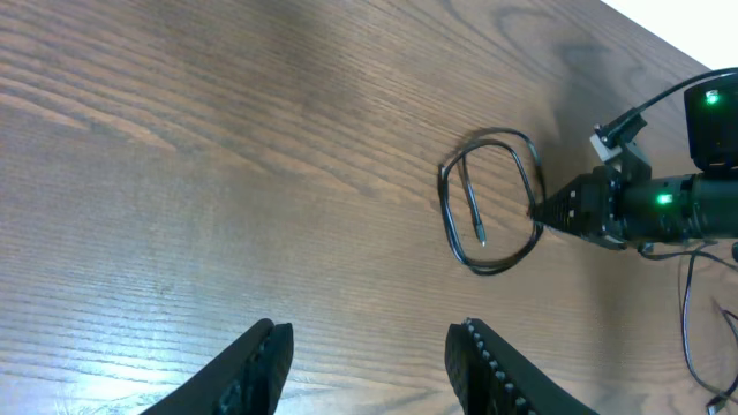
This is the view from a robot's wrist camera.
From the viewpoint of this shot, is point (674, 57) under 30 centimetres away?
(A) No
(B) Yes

A

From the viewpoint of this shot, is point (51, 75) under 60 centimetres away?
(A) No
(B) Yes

B

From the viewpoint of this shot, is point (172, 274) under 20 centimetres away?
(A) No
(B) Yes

A

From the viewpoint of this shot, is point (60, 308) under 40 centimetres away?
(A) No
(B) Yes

B

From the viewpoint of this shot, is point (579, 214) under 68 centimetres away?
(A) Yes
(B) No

A

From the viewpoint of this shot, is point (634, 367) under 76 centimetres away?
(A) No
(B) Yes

B

